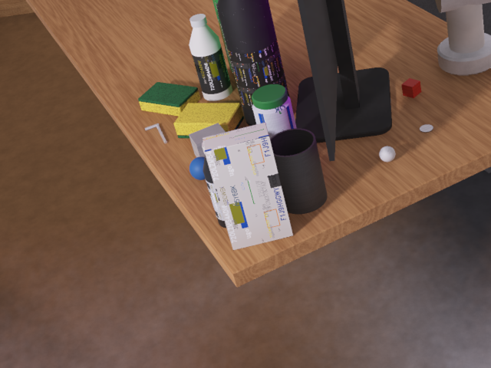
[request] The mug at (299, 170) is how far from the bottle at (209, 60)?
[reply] 0.43m.
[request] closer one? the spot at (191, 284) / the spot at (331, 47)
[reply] The spot at (331, 47).
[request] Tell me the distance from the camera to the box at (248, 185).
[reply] 1.35m.
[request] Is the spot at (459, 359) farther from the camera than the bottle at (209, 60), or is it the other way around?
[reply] The spot at (459, 359).
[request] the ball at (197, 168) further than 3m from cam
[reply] No.
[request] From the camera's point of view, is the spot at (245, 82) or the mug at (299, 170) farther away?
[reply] The spot at (245, 82).
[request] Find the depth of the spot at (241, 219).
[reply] 1.38m.
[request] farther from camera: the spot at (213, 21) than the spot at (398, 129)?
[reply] Yes.
